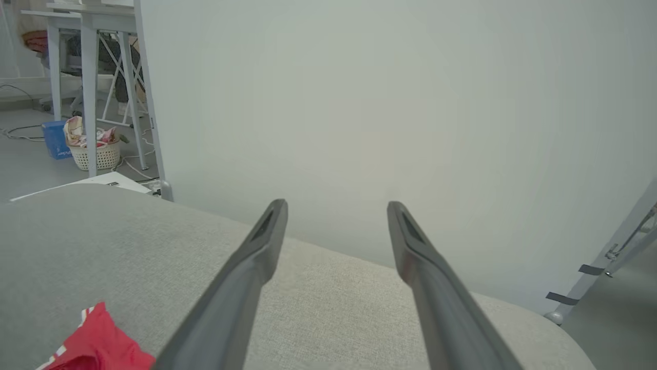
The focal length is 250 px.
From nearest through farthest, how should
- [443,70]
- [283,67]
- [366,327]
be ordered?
[366,327]
[443,70]
[283,67]

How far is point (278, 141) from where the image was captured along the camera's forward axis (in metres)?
0.643

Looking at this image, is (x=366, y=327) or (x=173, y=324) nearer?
(x=173, y=324)

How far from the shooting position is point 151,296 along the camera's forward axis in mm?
324

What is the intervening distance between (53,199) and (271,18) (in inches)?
23.47

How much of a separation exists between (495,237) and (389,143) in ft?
1.030

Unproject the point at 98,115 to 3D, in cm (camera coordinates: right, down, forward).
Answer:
(-205.8, -61.9, 220.8)

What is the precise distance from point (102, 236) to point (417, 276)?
528 mm

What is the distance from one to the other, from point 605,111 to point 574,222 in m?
0.218

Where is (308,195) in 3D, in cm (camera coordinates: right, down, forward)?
(-4.7, 3.0, 67.1)

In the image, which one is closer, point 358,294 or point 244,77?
point 358,294

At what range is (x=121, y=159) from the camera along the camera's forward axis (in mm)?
1491

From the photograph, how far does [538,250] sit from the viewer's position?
20.81 inches

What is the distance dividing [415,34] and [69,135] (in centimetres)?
182.3

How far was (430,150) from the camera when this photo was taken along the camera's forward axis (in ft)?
1.724

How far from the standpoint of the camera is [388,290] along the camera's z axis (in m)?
0.410

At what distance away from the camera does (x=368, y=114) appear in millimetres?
541

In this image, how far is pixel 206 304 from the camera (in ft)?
0.206

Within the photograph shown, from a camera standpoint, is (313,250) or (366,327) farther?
(313,250)

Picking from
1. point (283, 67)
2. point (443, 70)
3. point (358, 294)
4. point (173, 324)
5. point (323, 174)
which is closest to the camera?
point (173, 324)

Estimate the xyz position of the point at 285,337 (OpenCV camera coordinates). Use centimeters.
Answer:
(-5.0, 18.6, 30.3)

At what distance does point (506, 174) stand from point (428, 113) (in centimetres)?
19.7

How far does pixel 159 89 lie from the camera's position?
716 millimetres
